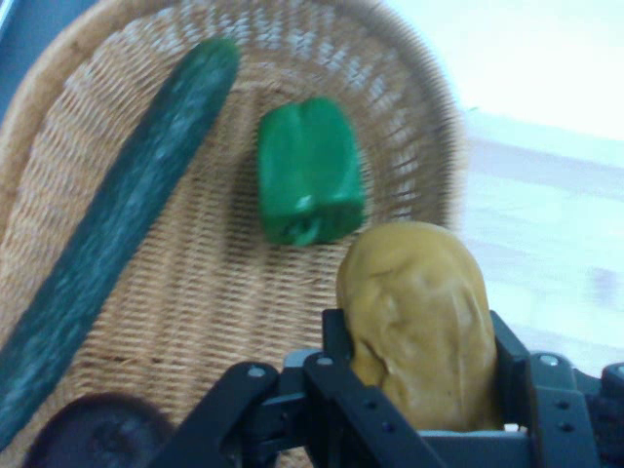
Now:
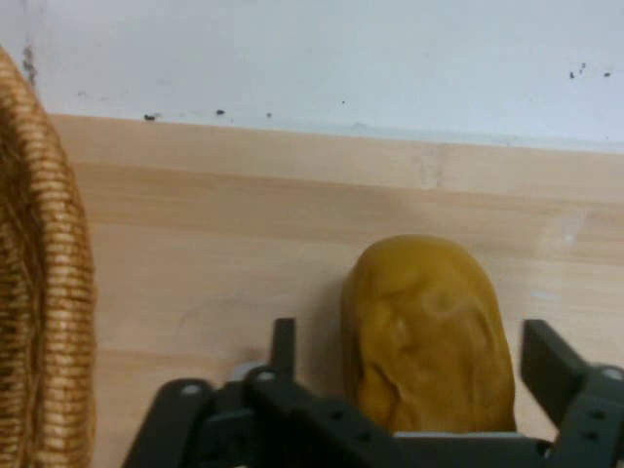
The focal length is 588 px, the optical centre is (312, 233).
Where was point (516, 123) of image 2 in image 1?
out of view
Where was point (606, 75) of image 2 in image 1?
out of view
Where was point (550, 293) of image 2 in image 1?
out of view
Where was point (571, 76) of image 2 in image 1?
out of view
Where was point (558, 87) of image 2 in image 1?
out of view
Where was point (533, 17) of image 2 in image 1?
out of view
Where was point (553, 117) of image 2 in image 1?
out of view
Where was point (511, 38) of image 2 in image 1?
out of view
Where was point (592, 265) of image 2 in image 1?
out of view
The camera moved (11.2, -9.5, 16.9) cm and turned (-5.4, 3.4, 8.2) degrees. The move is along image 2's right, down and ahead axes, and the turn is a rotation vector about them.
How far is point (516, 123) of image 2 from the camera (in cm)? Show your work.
In image 1: out of view, so can't triangulate
Depth ≈ 24.6 cm
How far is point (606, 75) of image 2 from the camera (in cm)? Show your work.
In image 1: out of view, so can't triangulate
Depth ≈ 25.0 cm
